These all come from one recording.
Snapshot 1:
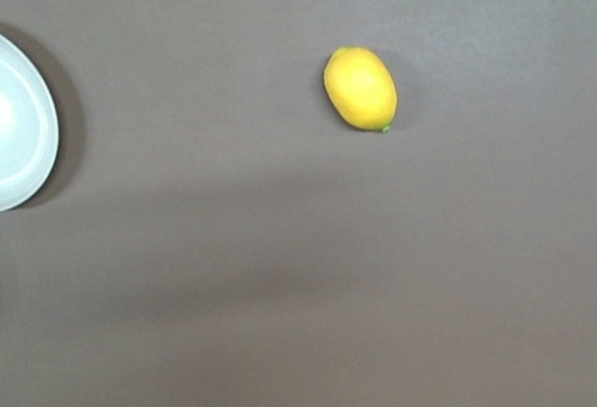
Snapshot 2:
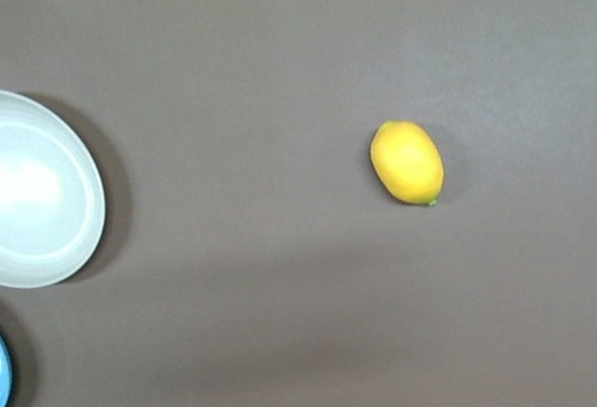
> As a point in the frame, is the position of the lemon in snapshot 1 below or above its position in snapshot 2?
Above.
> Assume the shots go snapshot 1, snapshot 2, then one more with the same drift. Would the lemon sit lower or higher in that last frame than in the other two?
Lower.
